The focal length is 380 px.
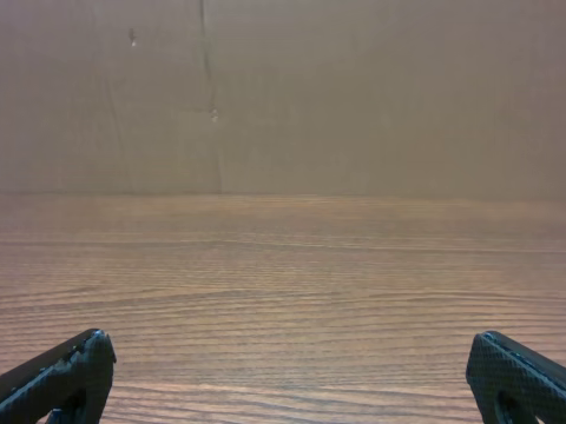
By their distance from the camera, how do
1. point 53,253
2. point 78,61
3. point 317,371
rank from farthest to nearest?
point 78,61
point 53,253
point 317,371

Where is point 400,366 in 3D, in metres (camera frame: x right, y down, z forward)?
(0.099, 0.130, 0.318)

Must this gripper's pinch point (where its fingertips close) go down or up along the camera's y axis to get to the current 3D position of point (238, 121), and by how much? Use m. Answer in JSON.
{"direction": "up", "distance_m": 0.172}

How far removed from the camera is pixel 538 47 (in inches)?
20.43

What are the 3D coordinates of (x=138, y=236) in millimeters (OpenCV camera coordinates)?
(-195, 33, 520)

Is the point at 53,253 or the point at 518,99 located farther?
the point at 518,99

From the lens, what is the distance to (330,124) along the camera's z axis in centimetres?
58.3

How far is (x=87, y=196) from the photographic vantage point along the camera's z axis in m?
0.639

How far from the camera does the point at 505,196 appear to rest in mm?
630

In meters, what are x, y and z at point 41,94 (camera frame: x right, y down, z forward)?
(-0.360, -0.176, 0.574)

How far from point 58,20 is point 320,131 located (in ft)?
1.297

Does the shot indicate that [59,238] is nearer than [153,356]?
No

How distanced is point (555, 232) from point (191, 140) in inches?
21.51

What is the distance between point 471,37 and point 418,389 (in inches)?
18.30

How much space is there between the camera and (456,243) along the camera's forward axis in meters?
0.495

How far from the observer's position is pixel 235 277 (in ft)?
1.426

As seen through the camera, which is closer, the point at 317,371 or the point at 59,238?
the point at 317,371

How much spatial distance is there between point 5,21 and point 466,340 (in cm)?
69.0

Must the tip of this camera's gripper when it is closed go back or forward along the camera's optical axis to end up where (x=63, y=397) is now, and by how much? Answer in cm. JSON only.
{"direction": "back", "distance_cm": 1.8}

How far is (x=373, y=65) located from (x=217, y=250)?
1.104 feet

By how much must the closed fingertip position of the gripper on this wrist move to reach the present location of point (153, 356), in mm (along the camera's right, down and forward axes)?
(-113, 90, 236)

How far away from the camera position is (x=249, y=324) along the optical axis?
36.6 cm

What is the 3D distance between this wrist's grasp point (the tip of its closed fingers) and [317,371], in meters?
0.242

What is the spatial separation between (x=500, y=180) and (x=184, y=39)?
53.6cm

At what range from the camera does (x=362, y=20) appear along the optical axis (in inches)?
20.15

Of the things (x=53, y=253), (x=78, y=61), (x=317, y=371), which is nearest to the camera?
(x=317, y=371)

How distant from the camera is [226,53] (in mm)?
538
